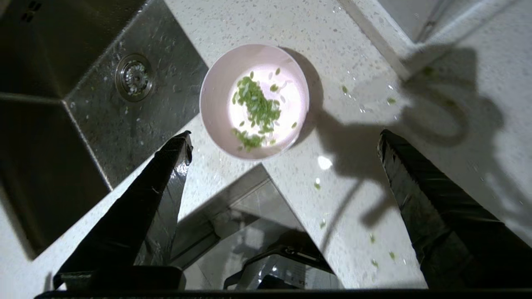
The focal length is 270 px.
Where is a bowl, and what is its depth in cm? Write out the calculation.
Position in the image: (257, 58)
Opposite edges: (254, 44), (254, 159)
Size in the image = 159 - 44 = 115 px
Physical size ≈ 12.0 cm
Depth = focal length · physical size / size in the image = 270 · 12.0 / 115 = 28.2 cm
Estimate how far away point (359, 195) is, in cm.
26.5
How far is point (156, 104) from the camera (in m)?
0.61
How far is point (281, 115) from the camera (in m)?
0.29
